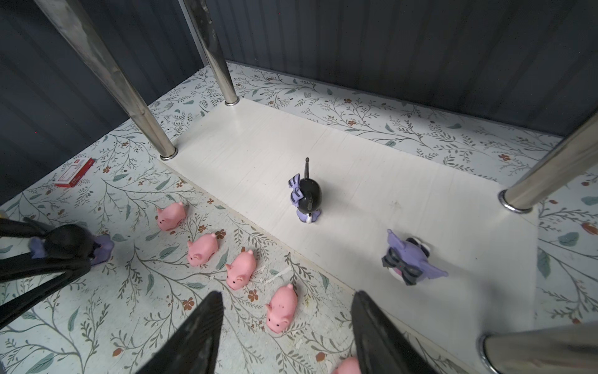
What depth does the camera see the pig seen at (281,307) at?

9.6 inches from the camera.

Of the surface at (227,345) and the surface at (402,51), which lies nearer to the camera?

The surface at (227,345) is the nearer one.

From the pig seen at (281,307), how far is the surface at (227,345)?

approx 3.1 inches

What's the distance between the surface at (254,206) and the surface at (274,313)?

Estimated: 4.7 inches.

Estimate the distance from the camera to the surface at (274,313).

Around 9.4 inches.

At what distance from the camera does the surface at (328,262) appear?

That's 8.9 inches.

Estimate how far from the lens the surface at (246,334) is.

10.0 inches from the camera.

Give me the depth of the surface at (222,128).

15.2 inches from the camera.

